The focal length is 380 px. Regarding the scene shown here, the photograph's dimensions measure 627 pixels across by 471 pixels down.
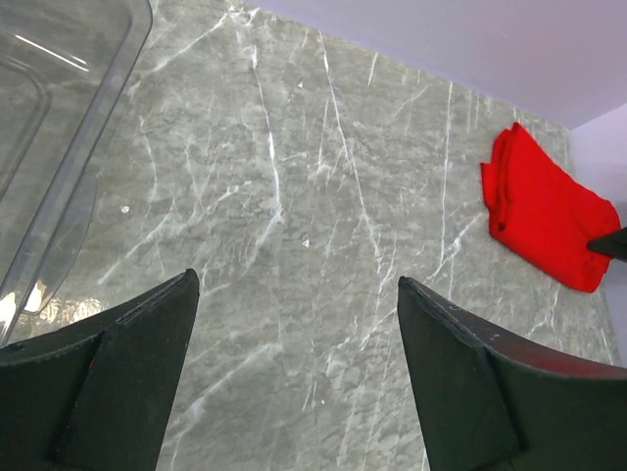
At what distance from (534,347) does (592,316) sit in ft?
2.330

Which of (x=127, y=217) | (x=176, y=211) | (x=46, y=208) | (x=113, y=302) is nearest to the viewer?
(x=46, y=208)

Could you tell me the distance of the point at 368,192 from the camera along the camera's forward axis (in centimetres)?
46.9

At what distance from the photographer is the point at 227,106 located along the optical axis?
15.95 inches

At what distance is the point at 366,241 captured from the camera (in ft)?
1.473

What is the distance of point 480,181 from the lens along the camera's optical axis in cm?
58.3

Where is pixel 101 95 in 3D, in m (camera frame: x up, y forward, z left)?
(0.097, 0.258, 0.143)

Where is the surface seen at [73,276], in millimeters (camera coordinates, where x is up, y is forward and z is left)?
(-30, 300, 188)

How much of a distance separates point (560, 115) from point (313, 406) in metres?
0.718

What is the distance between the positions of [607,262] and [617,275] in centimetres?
5.1

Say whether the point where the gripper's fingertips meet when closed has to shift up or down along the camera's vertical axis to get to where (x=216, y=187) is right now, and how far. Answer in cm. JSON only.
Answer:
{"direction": "up", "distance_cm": 6.7}

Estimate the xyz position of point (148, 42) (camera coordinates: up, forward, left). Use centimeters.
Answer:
(19.5, 38.0, 16.4)

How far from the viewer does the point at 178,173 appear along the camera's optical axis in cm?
36.2

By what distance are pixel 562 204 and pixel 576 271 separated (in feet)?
0.362

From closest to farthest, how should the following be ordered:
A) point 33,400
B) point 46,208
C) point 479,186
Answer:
point 33,400, point 46,208, point 479,186

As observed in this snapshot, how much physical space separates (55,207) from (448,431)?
0.240 meters

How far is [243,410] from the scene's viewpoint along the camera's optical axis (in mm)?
336

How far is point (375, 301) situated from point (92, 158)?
1.032 feet

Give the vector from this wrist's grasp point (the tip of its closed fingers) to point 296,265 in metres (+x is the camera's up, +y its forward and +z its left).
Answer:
(-0.011, 0.248, 0.010)

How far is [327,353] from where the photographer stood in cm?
38.9

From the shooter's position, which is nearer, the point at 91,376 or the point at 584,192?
the point at 91,376

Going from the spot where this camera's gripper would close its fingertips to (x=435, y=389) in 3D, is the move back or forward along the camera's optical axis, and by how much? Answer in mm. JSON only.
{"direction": "back", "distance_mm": 45}

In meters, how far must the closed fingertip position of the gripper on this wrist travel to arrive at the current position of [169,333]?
0.050

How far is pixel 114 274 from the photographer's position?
314 millimetres

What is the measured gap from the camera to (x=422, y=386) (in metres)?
0.117

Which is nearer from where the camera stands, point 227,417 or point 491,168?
point 227,417
